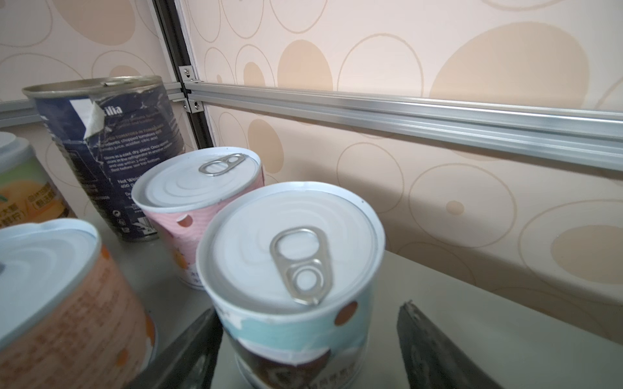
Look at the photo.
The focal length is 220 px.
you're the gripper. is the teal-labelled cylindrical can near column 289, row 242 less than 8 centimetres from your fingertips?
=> yes
